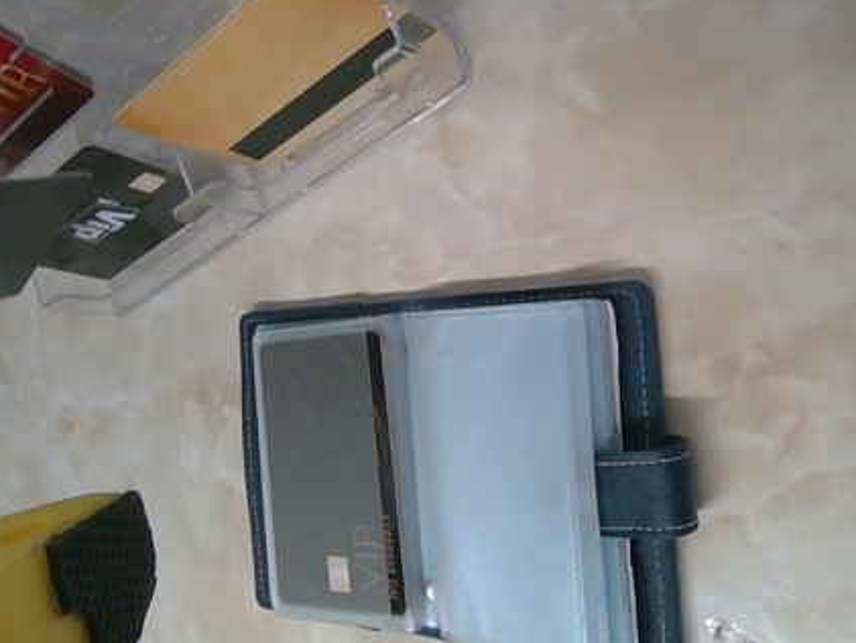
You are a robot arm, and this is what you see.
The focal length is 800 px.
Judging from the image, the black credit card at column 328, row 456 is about 8.6 cm long.
